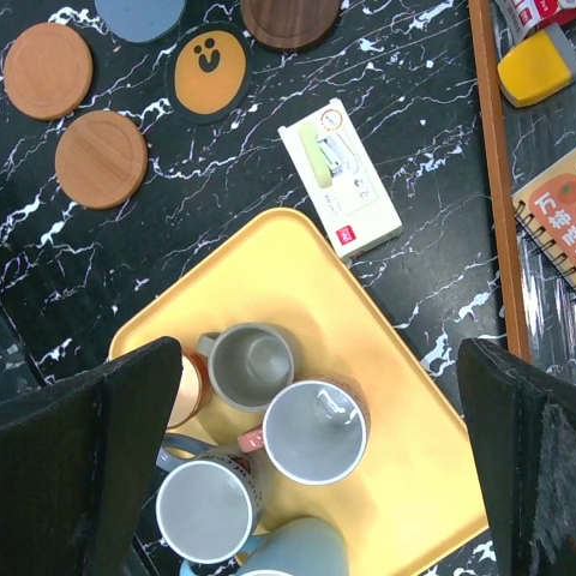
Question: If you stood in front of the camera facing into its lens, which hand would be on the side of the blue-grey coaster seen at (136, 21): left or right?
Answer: right

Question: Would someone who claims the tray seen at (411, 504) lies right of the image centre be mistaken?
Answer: no

